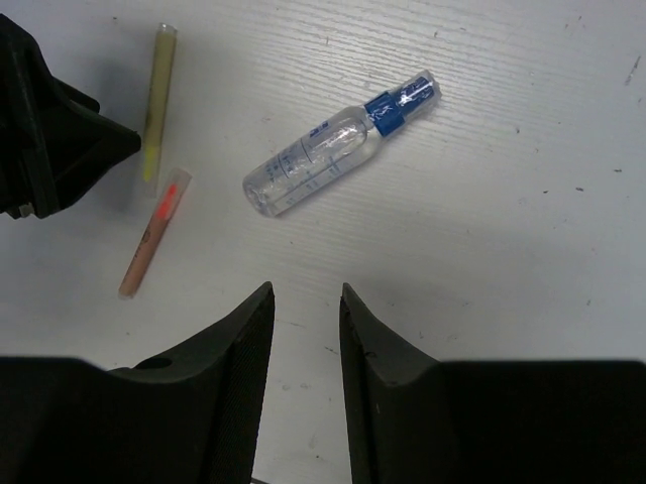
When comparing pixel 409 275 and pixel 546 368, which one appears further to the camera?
pixel 409 275

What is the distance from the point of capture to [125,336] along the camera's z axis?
33.5cm

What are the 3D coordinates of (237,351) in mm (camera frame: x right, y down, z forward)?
(-19, 23, 86)

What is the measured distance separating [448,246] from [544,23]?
13.8 centimetres

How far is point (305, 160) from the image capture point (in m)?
0.24

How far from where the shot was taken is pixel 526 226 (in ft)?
0.81

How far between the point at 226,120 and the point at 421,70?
0.434 feet

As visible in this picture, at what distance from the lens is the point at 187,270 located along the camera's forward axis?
30.7 centimetres

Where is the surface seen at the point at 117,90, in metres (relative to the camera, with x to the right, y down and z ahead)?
(-0.149, -0.114, 0.284)

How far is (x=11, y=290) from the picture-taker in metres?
0.35

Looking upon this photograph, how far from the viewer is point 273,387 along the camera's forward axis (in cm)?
31.6

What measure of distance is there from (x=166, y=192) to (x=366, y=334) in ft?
0.80

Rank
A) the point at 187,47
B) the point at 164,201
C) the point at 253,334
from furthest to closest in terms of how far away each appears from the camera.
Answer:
the point at 164,201 → the point at 187,47 → the point at 253,334

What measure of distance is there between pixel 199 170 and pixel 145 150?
44mm

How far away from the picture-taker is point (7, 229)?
1.097 feet

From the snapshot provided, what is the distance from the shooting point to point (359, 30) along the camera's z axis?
24.1 cm

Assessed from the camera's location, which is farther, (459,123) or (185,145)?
(185,145)
